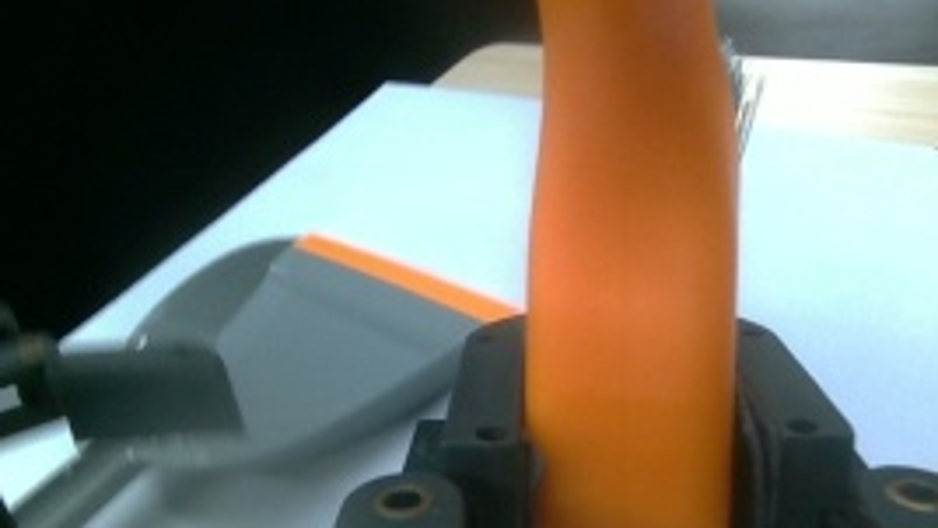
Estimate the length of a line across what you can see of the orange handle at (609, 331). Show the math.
Real size ≈ 2.2 cm
Endpoints: (526, 332), (732, 331)
Size in the image = √((732 - 526)² + (332 - 331)²) = 206 px
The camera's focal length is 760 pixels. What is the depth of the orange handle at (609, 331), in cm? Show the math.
Depth = focal length · real size / size in the image = 760 · 2.2 / 206 = 8.1 cm
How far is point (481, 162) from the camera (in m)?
0.448
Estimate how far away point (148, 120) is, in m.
0.790
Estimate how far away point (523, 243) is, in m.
0.379
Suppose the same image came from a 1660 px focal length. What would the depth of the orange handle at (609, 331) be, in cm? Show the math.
Depth = focal length · real size / size in the image = 1660 · 2.2 / 206 = 17.7 cm
